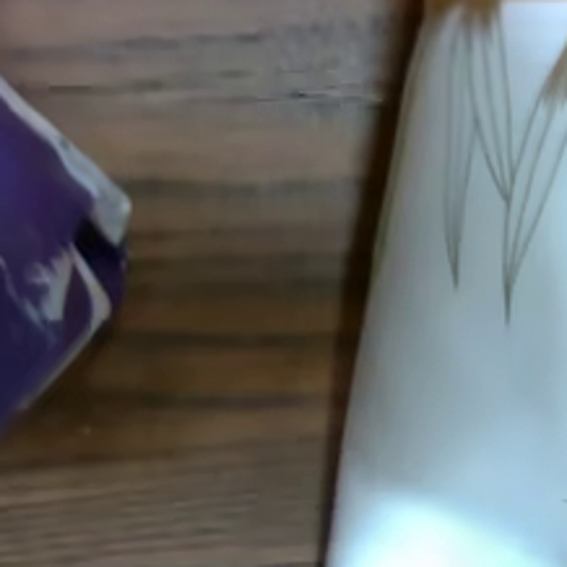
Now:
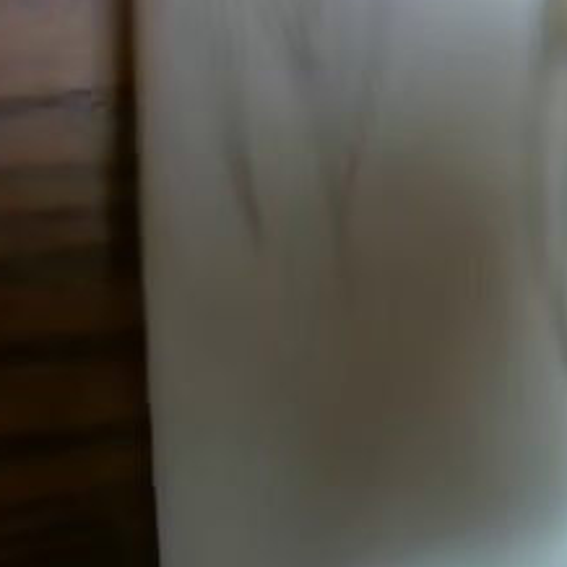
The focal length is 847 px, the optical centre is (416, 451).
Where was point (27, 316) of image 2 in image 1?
[274, 320]
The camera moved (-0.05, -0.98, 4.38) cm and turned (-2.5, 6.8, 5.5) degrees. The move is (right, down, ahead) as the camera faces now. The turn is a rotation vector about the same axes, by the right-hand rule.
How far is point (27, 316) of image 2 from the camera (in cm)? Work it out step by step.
Same point in image 1: (274, 320)
Lens distortion: small
With the camera's turn undone = (274, 320) rotated by (2.5, -6.8, -5.5) degrees = (152, 297)
Shift in x = 152 − 27 = 125 px
Pixels from centre = 152 − 416 = -264 px
Depth = (focal length × move right − pixels from centre × move ahead) / shift = (847 × (-0.05) − (-264) × 4.38) / 125 = (-42.35 − (-1156.32)) / 125 = 1113.97 / 125 = 8.9 cm
